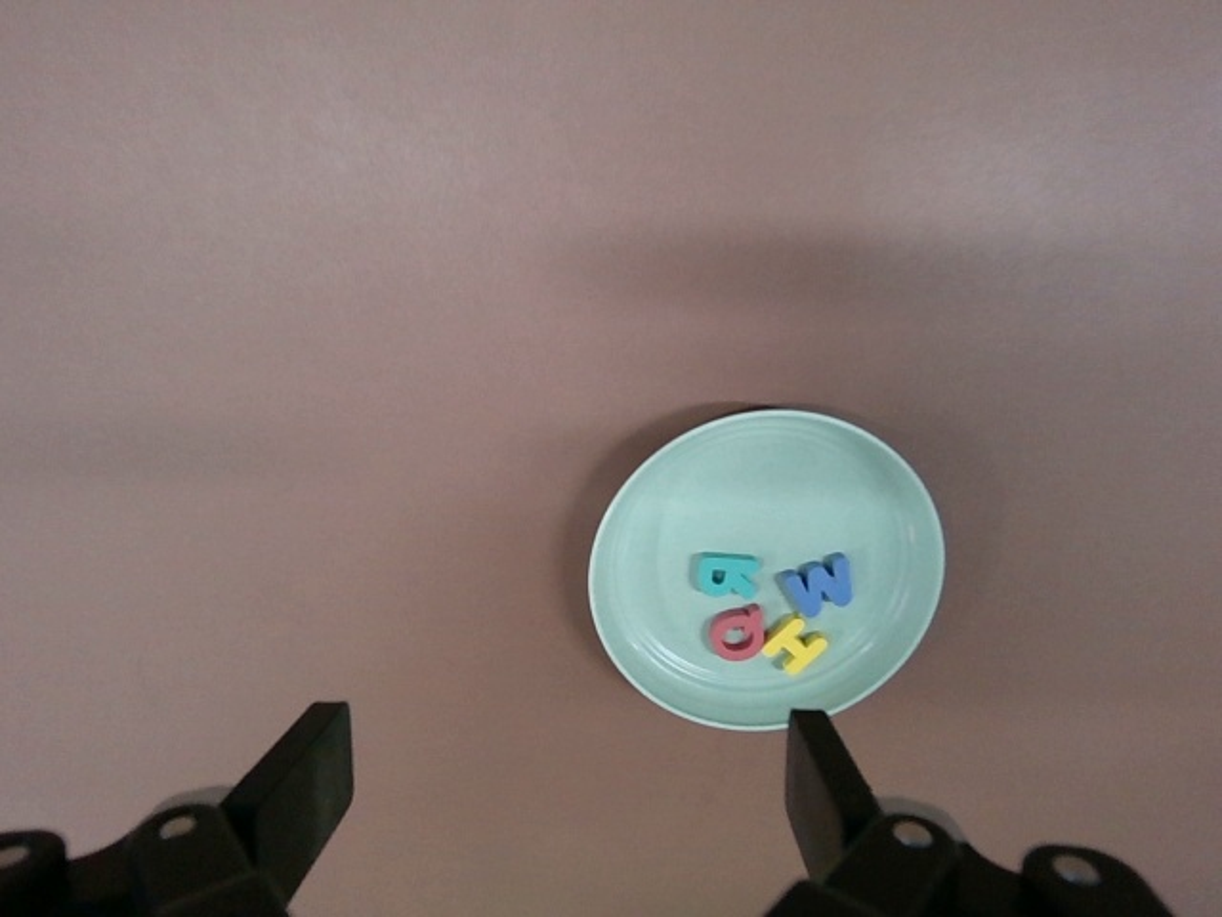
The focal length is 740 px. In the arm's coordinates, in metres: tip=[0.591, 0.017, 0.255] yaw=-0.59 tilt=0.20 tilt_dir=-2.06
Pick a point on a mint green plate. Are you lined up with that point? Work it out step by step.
Mint green plate: at (787, 488)
Where the gripper would land: (587, 444)
Offset right in the picture: about 0.113 m
Offset up in the picture: about -0.028 m
Picture right, in the arm's axes = (cos(yaw), sin(yaw)) = (cos(-0.59), sin(-0.59)) = (0.831, -0.556)
Picture up, in the arm's axes = (-sin(yaw), cos(yaw)) = (0.556, 0.831)
Move = offset right * picture right + offset up * picture up = 0.113 * (0.831, -0.556) + (-0.028) * (0.556, 0.831) = (0.078, -0.086) m
Target = tip + move = (0.591, 0.017) + (0.078, -0.086) = (0.669, -0.069) m
Length of the move = sqrt(0.078^2 + (-0.086)^2) = 0.116 m
Lined up (within 0.02 m)? 0.116 >= 0.02, so no
